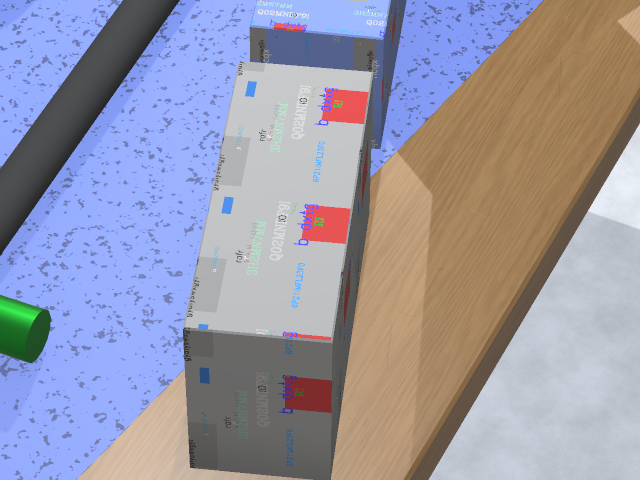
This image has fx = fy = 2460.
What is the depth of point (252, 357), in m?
1.06
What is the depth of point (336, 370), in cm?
109.5
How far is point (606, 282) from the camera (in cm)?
203.9
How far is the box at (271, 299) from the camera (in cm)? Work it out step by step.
Physical size: about 19.7 cm
Opposite edges: (247, 472), (305, 66)
Apparent size = sqrt((305 - 247)^2 + (472 - 66)^2) = 410 px
Depth = focal length * physical size / apparent size = 2460 * 19.7 / 410 = 118.2 cm
